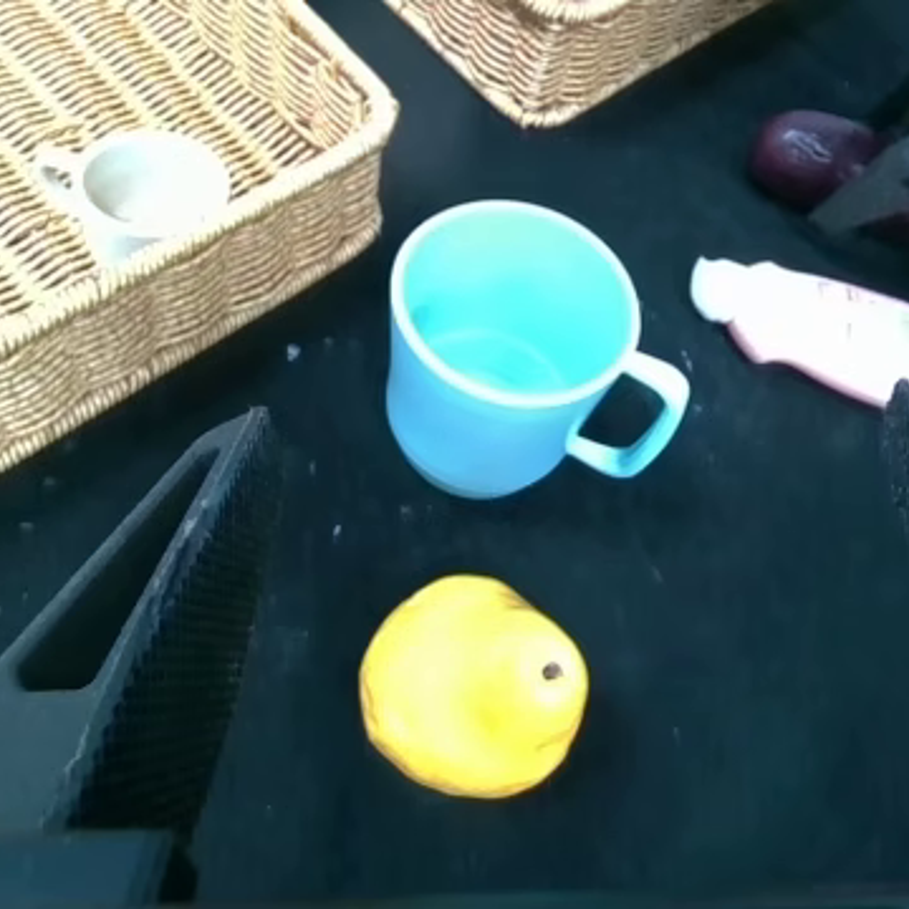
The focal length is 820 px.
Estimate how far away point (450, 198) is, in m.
0.396
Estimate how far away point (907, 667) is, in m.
0.334
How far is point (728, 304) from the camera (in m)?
0.376
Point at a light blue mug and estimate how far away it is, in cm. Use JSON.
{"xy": [511, 344], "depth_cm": 33.3}
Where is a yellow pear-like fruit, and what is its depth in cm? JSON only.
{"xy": [473, 685], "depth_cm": 23.3}
